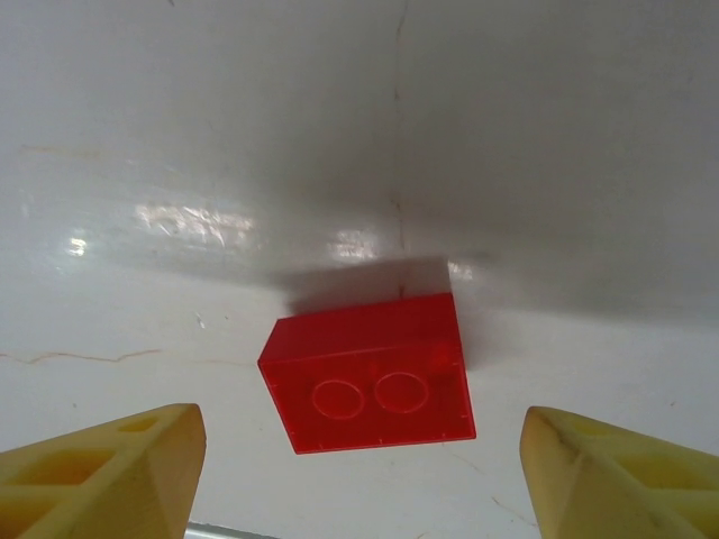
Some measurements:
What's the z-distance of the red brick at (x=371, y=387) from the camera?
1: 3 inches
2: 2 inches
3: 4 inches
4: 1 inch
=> 3
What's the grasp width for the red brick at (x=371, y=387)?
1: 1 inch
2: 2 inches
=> 2
